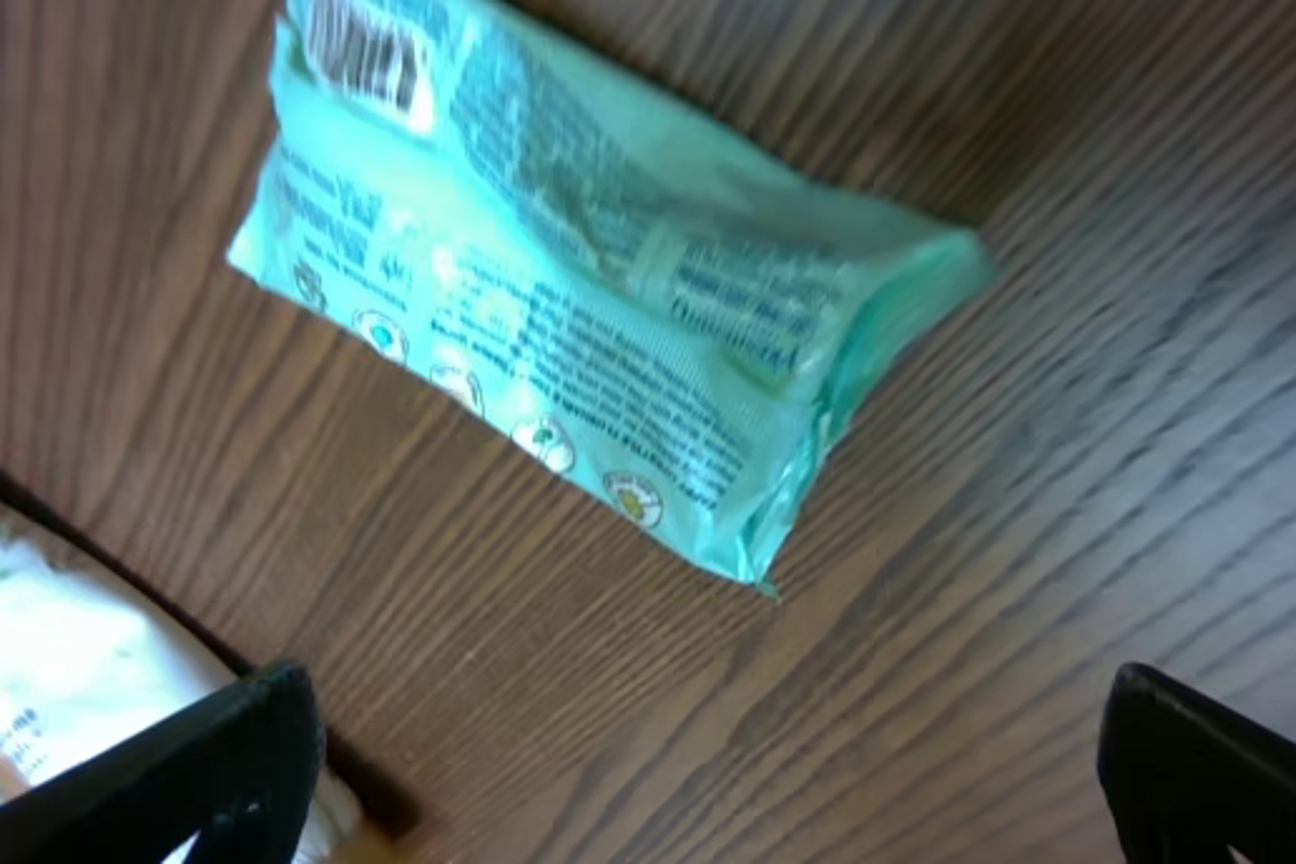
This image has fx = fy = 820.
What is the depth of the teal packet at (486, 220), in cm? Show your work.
True span ≈ 11.0 cm
Opposite edges: (277, 114), (854, 408)
Apparent span = √((854 - 277)² + (408 - 114)²) = 648 px
Distance = focal length · true span / apparent span = 820 · 11.0 / 648 = 13.9 cm
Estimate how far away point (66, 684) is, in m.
0.229
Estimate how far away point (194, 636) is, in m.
0.251
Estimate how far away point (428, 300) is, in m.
0.144
